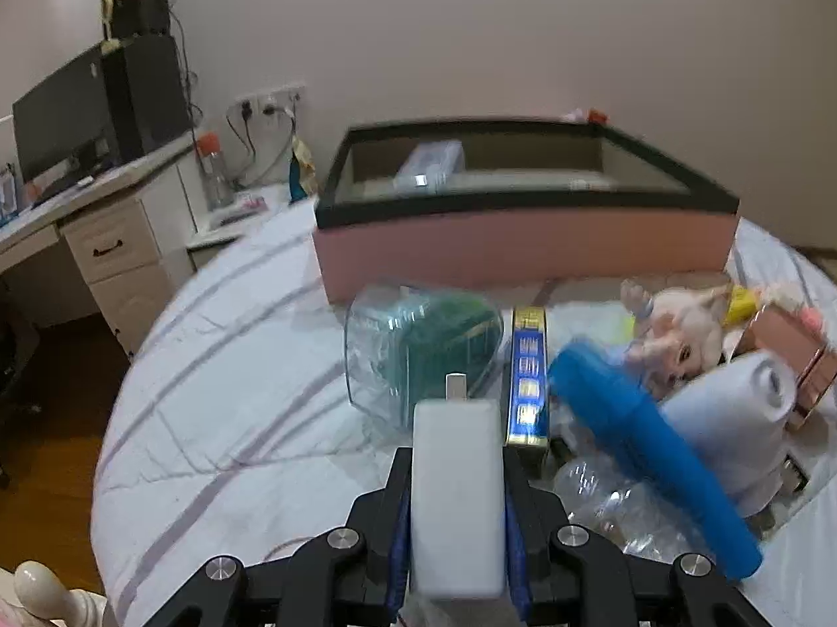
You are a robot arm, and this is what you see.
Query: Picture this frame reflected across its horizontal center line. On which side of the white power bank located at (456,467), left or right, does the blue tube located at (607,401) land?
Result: right
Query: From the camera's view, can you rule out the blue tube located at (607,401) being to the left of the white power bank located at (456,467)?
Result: yes
